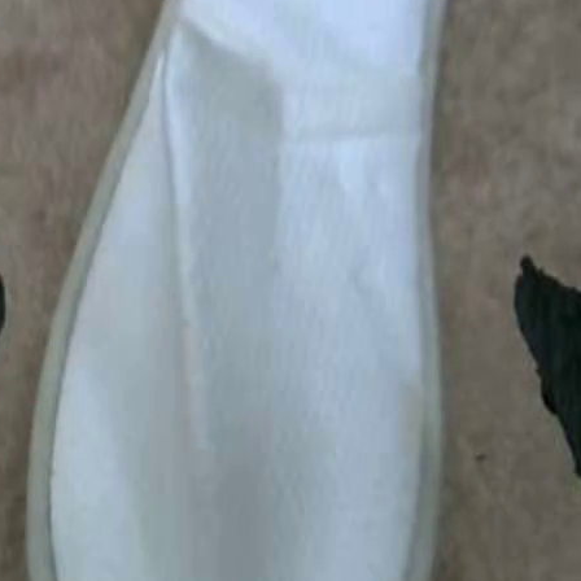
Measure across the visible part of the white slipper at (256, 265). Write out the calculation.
Physical size ≈ 10.5 cm
Edges: (77, 255), (433, 276)
Apparent size = sqrt((433 - 77)^2 + (276 - 255)^2) = 357 px
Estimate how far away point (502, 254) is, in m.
0.202
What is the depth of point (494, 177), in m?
0.209
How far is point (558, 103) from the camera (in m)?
0.216
